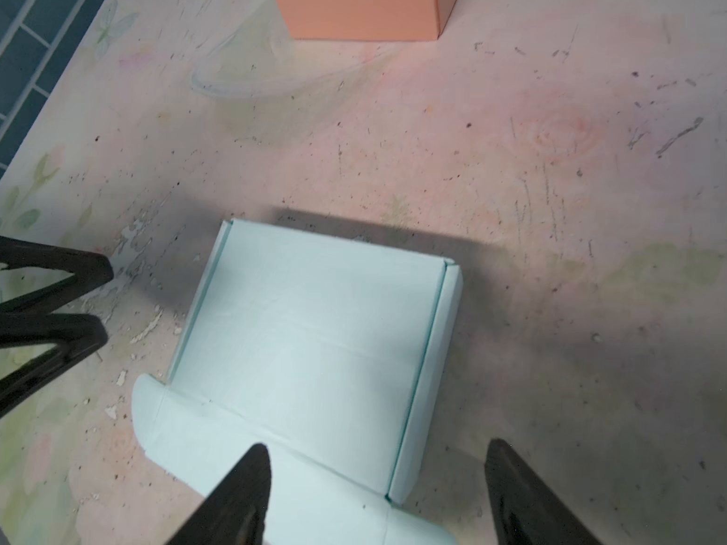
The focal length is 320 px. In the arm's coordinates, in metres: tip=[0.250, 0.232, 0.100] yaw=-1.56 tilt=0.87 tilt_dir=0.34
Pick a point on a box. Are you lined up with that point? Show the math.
Box: pixel (326, 11)
Going straight down, the gripper lands at: (410, 439)
Offset right in the image ≈ -0.060 m
Offset up in the image ≈ 0.299 m
Image right, in the arm's axes = (cos(yaw), sin(yaw)) = (cos(-1.56), sin(-1.56)) = (0.011, -1.000)
Image up, in the arm's axes = (-sin(yaw), cos(yaw)) = (1.000, 0.011)
Move = offset right × image right + offset up × image up = -0.060 × (0.011, -1.000) + 0.299 × (1.000, 0.011) = (0.298, 0.063) m
New position = tip + move = (0.250, 0.232) + (0.298, 0.063) = (0.548, 0.295) m
Length of the move = √(0.298² + 0.063²) = 0.305 m
Lined up (within 0.02 m)? 0.305 ≥ 0.02, so no
